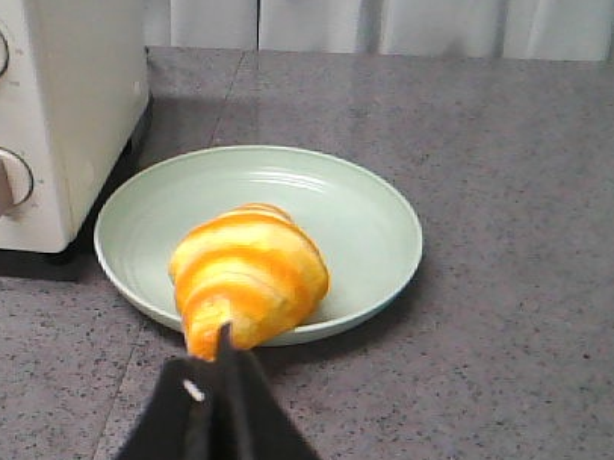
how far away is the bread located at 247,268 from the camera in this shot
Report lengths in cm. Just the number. 35.6
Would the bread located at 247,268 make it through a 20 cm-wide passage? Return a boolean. True
